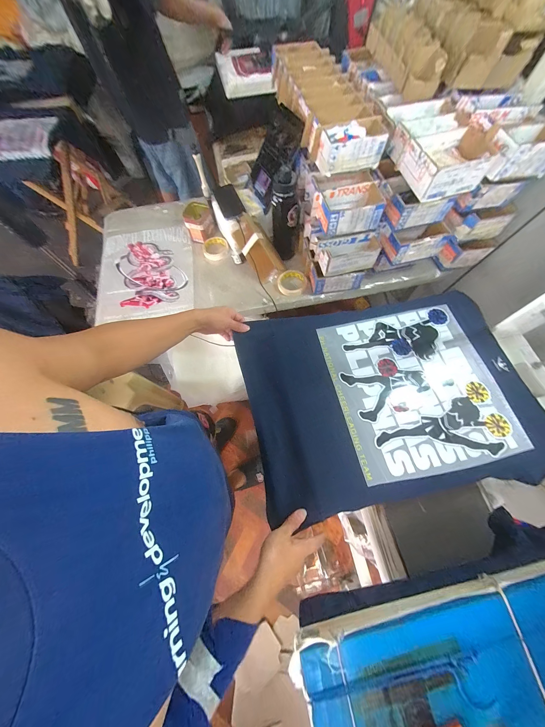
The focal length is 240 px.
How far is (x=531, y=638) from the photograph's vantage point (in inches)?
13.15

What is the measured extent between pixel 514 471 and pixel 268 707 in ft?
4.488

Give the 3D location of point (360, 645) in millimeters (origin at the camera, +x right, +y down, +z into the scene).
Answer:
(123, 395, 335)

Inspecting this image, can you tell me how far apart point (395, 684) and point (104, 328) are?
664 millimetres

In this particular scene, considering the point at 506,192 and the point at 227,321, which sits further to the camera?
the point at 506,192

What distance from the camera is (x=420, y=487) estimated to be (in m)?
0.461

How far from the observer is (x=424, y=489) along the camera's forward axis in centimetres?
46.2

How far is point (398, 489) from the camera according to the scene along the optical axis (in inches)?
18.08

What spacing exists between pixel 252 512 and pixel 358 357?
3.443 ft

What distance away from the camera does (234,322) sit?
1.890 ft

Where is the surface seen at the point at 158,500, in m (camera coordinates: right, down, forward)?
(-0.118, 0.141, 0.247)

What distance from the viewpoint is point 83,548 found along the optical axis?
0.165 meters

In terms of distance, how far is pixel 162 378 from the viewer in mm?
1555

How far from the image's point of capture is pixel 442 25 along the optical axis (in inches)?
24.16

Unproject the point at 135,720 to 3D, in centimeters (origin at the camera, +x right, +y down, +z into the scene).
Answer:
(-8.8, 22.9, 15.4)

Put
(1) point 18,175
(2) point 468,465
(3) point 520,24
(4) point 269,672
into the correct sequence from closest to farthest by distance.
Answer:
(2) point 468,465, (3) point 520,24, (4) point 269,672, (1) point 18,175

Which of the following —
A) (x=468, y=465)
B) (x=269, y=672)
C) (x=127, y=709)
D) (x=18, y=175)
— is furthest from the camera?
(x=18, y=175)

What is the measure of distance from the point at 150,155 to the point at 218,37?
1036 mm

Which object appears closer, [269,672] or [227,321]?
[227,321]

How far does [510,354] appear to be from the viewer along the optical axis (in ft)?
2.288

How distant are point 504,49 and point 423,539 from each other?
3.771 feet

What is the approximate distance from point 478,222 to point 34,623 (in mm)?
1061

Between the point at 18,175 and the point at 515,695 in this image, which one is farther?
the point at 18,175
